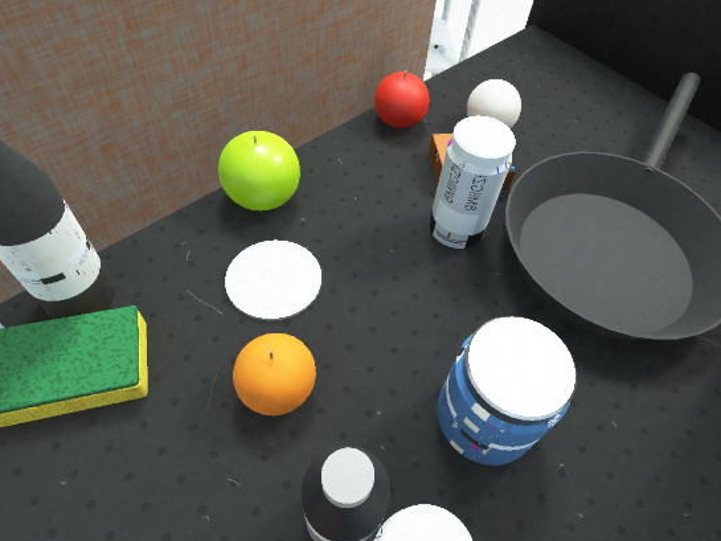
Query: Give the depth of the pan at x=626, y=241 relative to the camera.
Result: 56.2 cm.
Query: Roughly how far is the ball at x=495, y=102 from the coaster at x=273, y=281 in the actual scene?
Result: 33.4 cm.
Query: Pick the nearer of the ball at x=495, y=102 and the sponge at x=62, y=367.
Result: The sponge.
